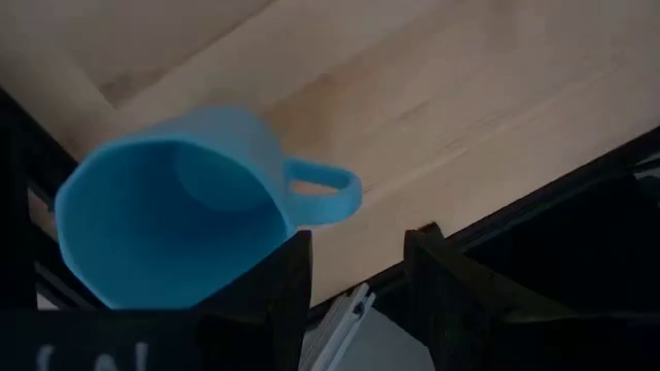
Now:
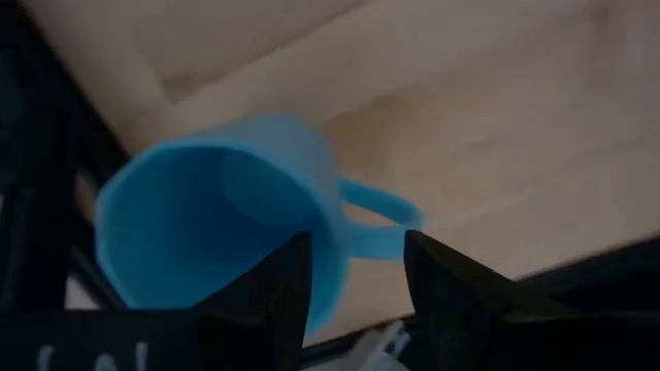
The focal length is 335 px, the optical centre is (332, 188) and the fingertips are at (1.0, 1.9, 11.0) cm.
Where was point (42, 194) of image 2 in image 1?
out of view
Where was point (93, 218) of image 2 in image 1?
[52, 229]
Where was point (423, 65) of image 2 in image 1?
[350, 44]
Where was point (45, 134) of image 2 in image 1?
out of view
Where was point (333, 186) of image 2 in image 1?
[279, 168]
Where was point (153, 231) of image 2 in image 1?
[113, 228]
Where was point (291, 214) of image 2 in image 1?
[244, 198]
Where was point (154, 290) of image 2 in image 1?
[123, 281]
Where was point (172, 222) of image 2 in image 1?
[131, 217]
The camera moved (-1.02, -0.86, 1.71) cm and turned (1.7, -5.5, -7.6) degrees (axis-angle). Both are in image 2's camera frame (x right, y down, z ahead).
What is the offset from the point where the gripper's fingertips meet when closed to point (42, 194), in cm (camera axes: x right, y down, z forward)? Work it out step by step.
Match in image 1: out of view, so can't triangulate
Estimated depth ~ 16.6 cm
Right of the camera ~ -14.6 cm
Down from the camera ~ 0.3 cm
Offset = (right, down, depth) - fingertips = (-14.6, 0.3, 16.6) - (1.0, 1.9, 11.0) = (-15.6, -1.6, 5.6) cm
Between the fingers? no
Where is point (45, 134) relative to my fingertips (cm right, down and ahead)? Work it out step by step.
Match in image 1: out of view, so can't triangulate
Estimated depth ~ 17.5 cm
Right of the camera ~ -15.2 cm
Down from the camera ~ -2.9 cm
Offset = (right, down, depth) - fingertips = (-15.2, -2.9, 17.5) - (1.0, 1.9, 11.0) = (-16.2, -4.8, 6.5) cm
Between the fingers? no
